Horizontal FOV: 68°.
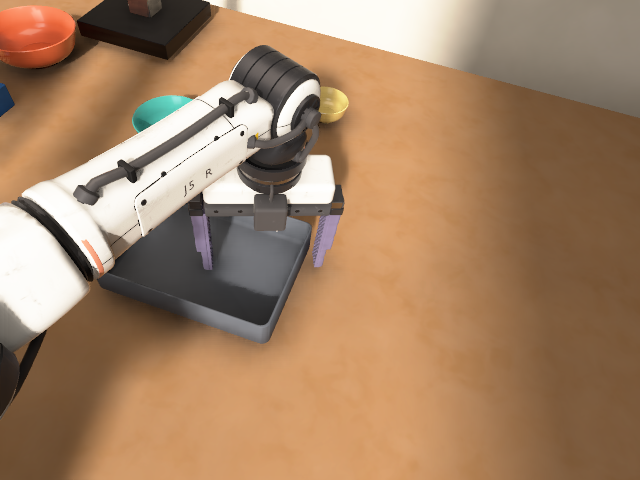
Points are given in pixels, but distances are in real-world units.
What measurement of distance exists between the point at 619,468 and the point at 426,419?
0.211 metres

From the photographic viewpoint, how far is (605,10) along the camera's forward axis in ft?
3.773

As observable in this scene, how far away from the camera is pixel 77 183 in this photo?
0.890ft

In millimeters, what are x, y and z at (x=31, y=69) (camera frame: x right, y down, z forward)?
(-504, -298, 825)

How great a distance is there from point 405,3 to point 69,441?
1266 millimetres

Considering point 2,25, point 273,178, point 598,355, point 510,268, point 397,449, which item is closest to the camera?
point 273,178

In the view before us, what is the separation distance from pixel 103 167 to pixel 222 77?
63.8 cm

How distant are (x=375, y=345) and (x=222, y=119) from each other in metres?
0.348

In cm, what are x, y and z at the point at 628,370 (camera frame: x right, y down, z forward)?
(38.0, 16.1, 58.2)

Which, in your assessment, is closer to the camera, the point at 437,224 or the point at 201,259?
the point at 201,259

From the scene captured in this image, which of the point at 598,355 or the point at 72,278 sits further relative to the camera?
the point at 598,355

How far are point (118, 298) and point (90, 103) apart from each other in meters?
0.391

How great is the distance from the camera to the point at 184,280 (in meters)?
0.586

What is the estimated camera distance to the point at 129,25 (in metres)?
0.871

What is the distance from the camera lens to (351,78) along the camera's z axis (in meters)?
0.903

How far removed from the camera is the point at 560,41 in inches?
48.56

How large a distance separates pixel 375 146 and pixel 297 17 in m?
0.818

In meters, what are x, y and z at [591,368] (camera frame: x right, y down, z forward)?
(0.332, 0.157, 0.579)

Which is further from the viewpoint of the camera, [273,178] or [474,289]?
[474,289]

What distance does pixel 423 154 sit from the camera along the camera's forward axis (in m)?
0.789

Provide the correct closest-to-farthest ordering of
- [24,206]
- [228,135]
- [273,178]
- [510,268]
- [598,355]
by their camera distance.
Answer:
[24,206] < [228,135] < [273,178] < [598,355] < [510,268]

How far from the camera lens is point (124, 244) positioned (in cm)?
29.7

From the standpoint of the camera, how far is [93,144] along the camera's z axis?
729mm
